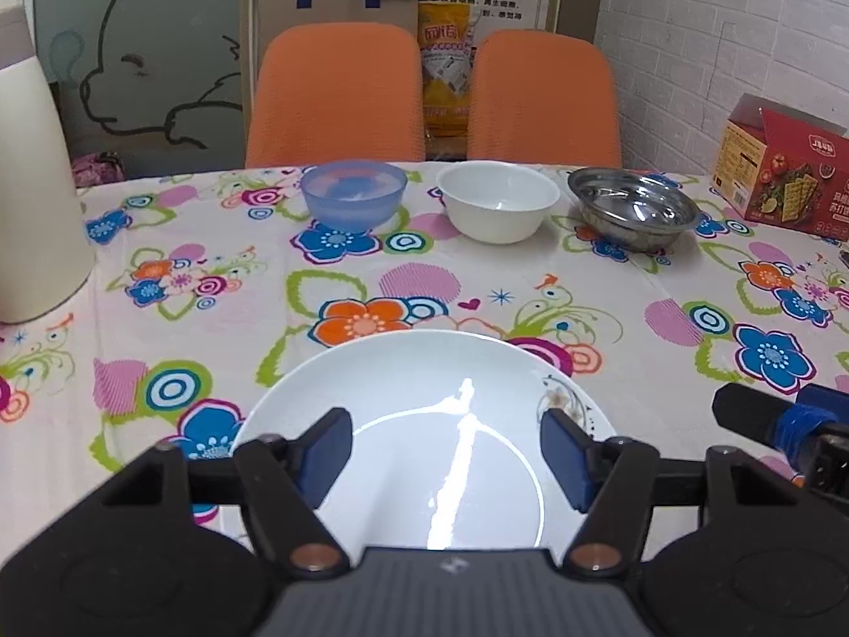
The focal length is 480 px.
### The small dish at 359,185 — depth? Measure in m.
0.467 metres.

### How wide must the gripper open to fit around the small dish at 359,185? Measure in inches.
That'd be about 3.4 inches.

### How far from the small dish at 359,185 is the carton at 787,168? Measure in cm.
roughly 54.3 centimetres

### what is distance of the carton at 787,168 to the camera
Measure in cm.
That's 51.0 centimetres.

